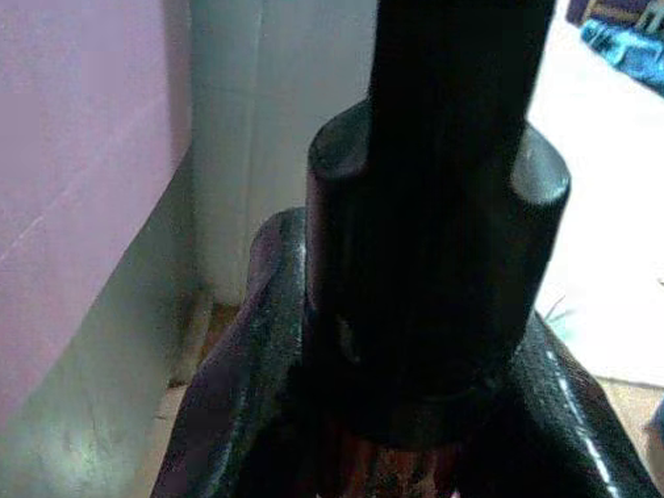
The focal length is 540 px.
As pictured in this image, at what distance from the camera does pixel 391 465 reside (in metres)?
0.07

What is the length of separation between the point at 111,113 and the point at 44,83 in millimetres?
115

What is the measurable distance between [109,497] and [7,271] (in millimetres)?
455

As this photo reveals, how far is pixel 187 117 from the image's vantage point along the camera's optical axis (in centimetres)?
73.4

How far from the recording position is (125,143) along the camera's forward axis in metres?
0.53

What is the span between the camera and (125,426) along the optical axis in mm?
716

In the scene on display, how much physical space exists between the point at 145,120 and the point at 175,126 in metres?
0.11

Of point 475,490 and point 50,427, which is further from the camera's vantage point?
point 50,427

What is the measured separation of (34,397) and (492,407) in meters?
0.49

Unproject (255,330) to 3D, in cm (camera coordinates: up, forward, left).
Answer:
(-1.0, 6.7, 0.9)

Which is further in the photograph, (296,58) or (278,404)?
(296,58)

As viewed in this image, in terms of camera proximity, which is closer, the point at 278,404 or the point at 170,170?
the point at 278,404

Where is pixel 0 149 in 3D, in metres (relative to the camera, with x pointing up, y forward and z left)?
(0.063, 0.338, 0.207)

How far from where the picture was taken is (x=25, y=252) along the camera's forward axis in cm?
38.2

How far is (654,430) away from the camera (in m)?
1.07

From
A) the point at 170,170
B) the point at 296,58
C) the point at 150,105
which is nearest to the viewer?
the point at 150,105

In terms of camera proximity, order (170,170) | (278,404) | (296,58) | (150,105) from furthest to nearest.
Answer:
(296,58) → (170,170) → (150,105) → (278,404)

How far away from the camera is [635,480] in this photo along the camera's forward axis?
0.184 ft

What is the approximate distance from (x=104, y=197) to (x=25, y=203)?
128 mm

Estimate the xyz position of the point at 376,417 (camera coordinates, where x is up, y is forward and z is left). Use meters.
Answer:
(-0.019, 0.061, -0.005)

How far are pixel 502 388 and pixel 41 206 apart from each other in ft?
1.33

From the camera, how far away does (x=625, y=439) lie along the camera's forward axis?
0.197ft

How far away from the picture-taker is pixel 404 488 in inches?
2.72
